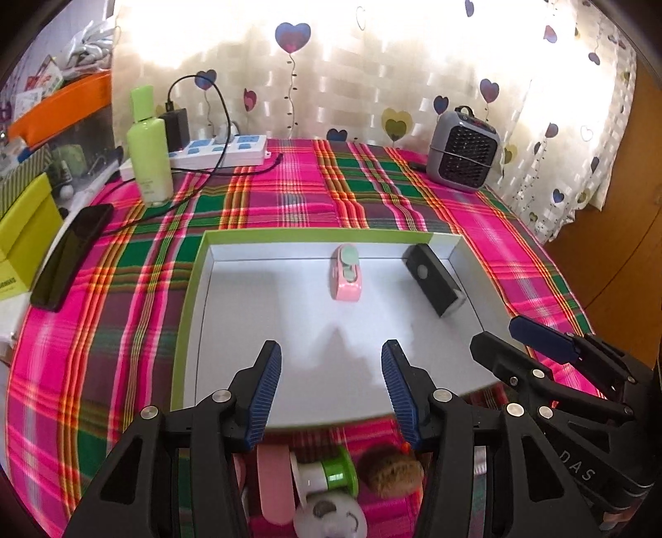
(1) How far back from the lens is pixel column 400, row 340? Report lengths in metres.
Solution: about 0.185 metres
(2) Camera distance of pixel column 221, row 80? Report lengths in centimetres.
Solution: about 34.0 centimetres
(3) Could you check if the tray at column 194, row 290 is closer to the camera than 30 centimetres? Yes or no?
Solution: yes
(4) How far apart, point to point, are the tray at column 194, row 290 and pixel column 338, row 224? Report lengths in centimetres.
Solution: about 16.1 centimetres
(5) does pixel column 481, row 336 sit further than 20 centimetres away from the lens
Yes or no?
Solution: no
